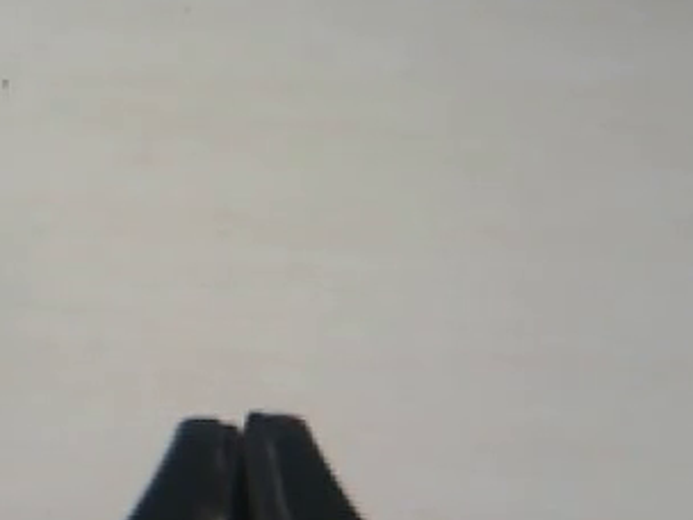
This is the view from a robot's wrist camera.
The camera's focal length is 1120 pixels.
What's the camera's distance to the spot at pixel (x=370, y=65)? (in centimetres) 55.4 centimetres.
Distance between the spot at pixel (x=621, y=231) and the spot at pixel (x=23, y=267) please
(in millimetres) 239 millimetres.
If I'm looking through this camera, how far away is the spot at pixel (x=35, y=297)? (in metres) 0.390 metres.
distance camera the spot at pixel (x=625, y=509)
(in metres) 0.354 metres.
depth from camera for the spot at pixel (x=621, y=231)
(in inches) 18.5 inches.
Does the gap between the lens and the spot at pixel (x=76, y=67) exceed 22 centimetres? Yes.
